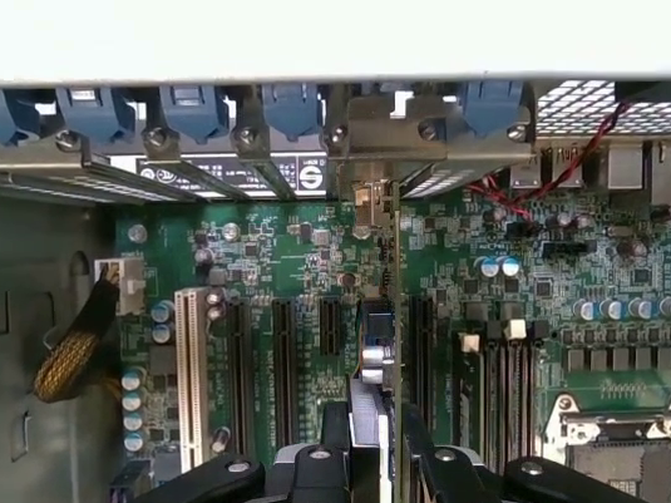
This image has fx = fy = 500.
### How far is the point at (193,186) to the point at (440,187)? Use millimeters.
~83 millimetres

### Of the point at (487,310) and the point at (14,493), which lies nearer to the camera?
That's the point at (14,493).

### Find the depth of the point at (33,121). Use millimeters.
Close to 104 millimetres.

